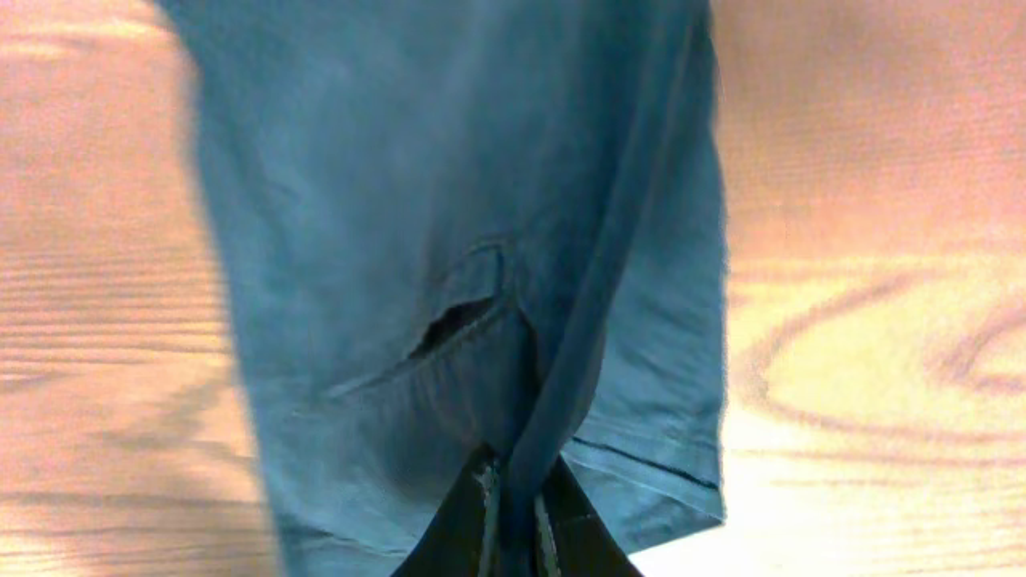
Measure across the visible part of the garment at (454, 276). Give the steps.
Physical size ≈ 25.9 cm
Edges: (228, 290), (725, 260)
Size in pixels = √((725 - 228)² + (290 - 260)²) = 498 px
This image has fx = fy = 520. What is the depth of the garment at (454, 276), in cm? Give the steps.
Depth = focal length · physical size / size in pixels = 520 · 25.9 / 498 = 27.0 cm
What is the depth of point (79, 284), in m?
0.286
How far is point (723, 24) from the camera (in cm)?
25.9
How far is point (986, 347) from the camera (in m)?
0.243
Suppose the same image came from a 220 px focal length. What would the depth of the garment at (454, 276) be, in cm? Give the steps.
Depth = focal length · physical size / size in pixels = 220 · 25.9 / 498 = 11.4 cm
